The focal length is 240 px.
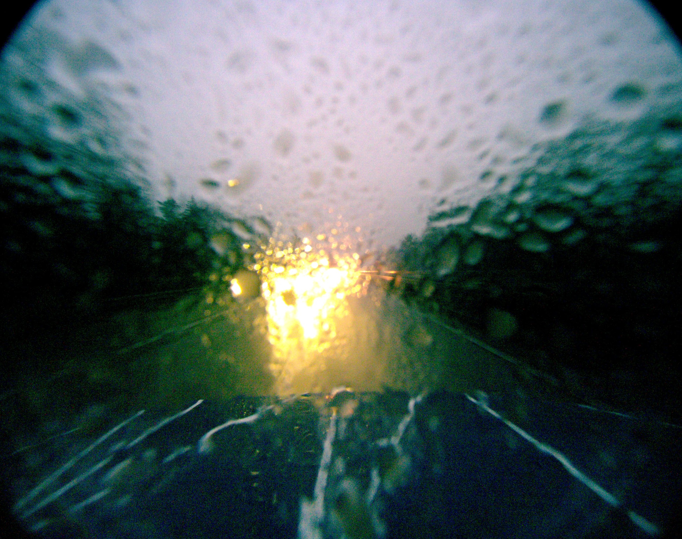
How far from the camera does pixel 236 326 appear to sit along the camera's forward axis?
302 inches

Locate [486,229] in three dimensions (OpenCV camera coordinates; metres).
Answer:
(30.10, -8.93, 50.14)

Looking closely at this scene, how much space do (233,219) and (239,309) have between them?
3697 cm

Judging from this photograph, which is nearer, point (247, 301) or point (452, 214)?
point (247, 301)

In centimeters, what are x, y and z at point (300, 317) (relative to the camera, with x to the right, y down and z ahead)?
(-153, 165, 873)

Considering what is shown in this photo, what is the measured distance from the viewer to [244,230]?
45477mm

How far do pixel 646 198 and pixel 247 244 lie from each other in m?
44.4

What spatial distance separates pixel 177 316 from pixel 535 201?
41.8 meters

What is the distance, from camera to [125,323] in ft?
29.2

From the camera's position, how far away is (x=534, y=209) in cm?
3669

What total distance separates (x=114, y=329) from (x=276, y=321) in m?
5.29

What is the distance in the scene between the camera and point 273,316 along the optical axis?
9167mm

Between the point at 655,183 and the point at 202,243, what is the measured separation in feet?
176

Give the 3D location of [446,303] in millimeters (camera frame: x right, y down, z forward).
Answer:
(4094, 1250, 9437)

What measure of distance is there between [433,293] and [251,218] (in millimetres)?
74622

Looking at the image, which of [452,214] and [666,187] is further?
[452,214]

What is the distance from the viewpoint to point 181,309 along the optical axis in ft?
39.0

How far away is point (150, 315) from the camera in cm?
1045

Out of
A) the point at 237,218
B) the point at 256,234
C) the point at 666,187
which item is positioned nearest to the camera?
the point at 666,187

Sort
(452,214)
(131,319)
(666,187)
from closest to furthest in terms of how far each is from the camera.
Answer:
(131,319), (666,187), (452,214)

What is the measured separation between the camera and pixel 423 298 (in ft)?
37.4

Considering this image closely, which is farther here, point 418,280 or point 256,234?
point 256,234

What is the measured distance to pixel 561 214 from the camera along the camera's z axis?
3375 centimetres
